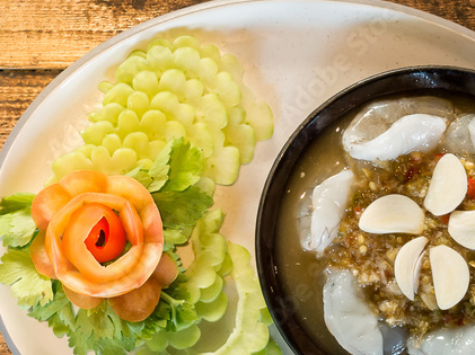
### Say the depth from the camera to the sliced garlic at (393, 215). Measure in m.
Measured from the camera, the sliced garlic at (393, 215) is 0.304 m away.

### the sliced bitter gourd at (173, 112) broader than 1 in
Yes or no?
yes

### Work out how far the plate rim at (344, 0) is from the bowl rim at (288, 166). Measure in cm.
The segment joining the plate rim at (344, 0) and the bowl rim at (288, 166) has a length of 8.2 cm.

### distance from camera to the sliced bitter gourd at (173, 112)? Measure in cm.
The z-distance from the camera to the sliced bitter gourd at (173, 112) is 34.8 cm.

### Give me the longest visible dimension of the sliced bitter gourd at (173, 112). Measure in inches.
At its longest, the sliced bitter gourd at (173, 112) measures roughly 3.5 in.

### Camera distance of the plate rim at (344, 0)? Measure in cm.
In this image, the depth of the plate rim at (344, 0) is roughly 35.8 cm.

